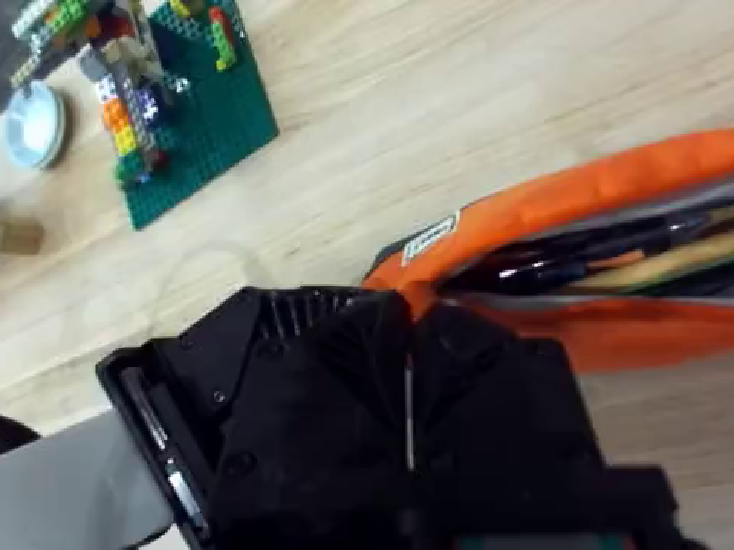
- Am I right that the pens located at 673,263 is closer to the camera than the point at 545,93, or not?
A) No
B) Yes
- B
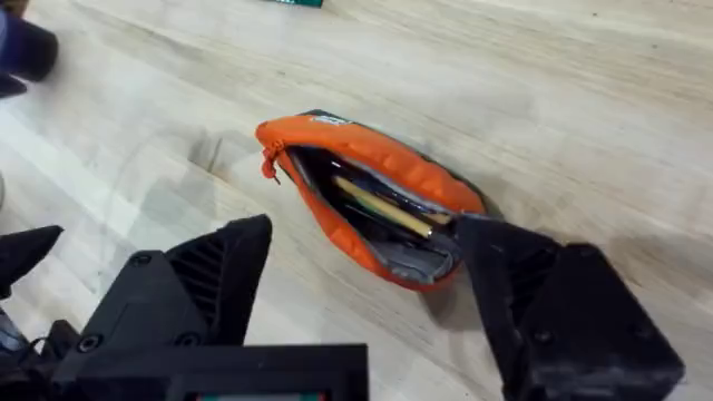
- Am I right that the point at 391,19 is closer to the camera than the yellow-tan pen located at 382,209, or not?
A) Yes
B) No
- B
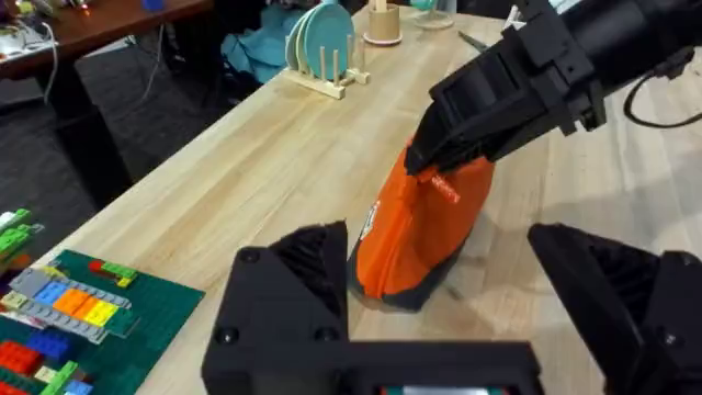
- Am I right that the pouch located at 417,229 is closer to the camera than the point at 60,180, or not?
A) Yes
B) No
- A
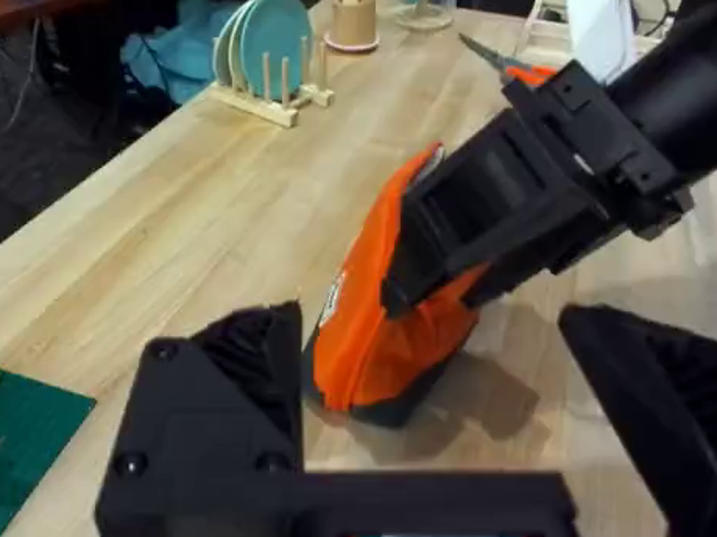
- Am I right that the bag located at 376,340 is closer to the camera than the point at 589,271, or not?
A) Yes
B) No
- A
